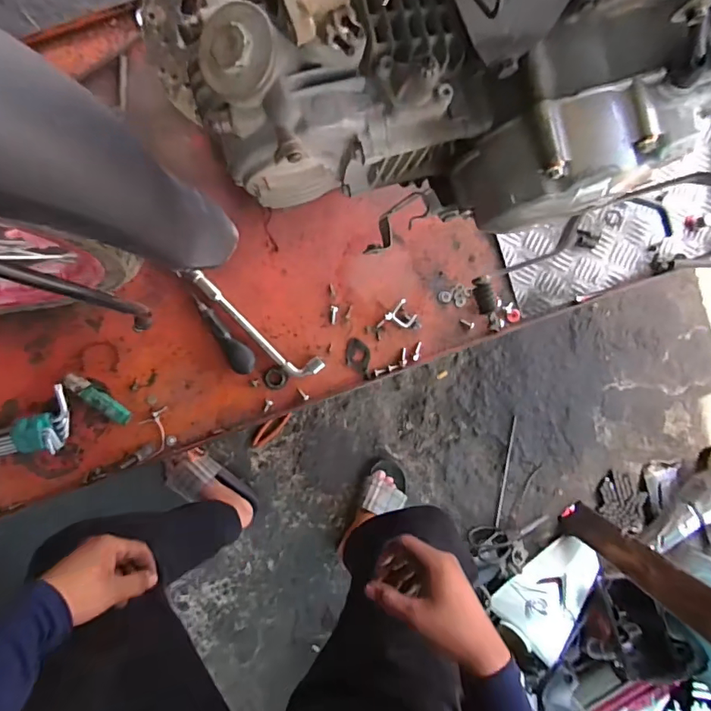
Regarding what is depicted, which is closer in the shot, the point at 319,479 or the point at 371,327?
the point at 371,327

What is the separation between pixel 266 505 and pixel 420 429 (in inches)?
16.27

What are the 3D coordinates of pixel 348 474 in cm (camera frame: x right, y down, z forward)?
(-1.7, 28.8, 112.1)

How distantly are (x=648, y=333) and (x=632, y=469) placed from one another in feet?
1.108

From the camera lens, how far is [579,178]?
30.7 centimetres

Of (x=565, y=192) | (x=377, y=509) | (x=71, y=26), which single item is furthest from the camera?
(x=377, y=509)

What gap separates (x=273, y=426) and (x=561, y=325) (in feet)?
2.394

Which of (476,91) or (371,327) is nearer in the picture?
(476,91)

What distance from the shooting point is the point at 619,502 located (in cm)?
113.2

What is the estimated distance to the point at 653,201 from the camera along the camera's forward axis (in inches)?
26.49

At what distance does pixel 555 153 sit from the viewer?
300 mm

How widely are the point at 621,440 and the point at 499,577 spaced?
44.9cm

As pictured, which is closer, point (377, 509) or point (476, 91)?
point (476, 91)

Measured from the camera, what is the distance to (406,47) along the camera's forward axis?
29.2 centimetres

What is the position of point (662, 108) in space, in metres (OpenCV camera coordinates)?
(0.202, -0.163, 0.305)

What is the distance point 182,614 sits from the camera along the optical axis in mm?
1088

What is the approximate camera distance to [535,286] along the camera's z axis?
2.251 ft

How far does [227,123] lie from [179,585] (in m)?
1.109

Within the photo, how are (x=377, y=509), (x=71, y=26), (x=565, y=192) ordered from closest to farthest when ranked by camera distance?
(x=565, y=192) < (x=71, y=26) < (x=377, y=509)

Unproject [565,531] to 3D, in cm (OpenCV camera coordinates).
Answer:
(50.7, 42.5, 111.5)

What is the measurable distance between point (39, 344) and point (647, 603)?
4.071ft

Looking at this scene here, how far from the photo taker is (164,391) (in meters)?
0.667

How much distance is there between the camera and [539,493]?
3.757 feet
